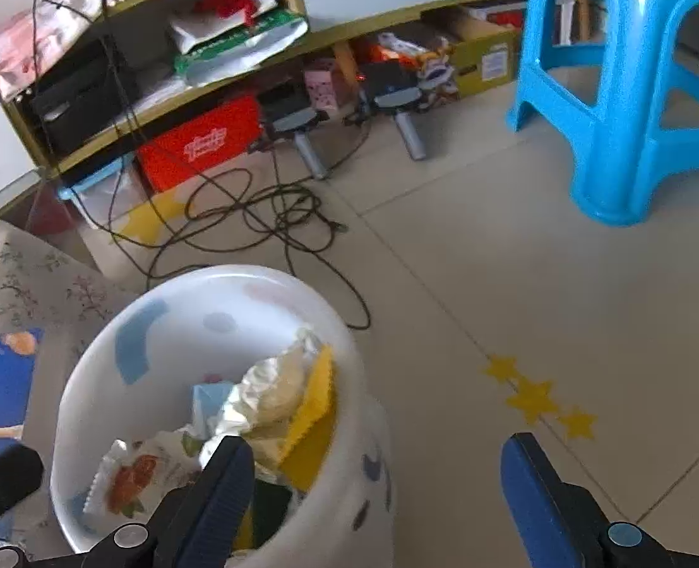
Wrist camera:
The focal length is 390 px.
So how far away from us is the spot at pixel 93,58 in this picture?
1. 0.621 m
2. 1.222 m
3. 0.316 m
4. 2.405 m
1
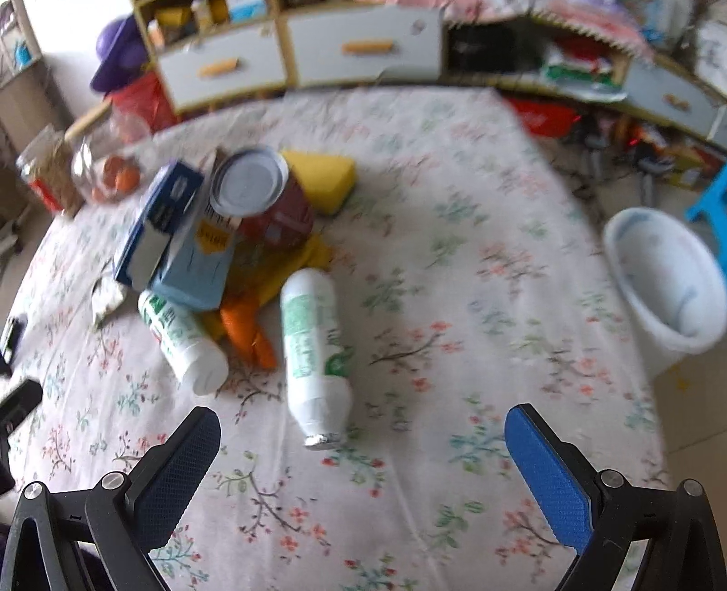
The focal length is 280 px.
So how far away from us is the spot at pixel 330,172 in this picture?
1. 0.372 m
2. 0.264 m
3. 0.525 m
2
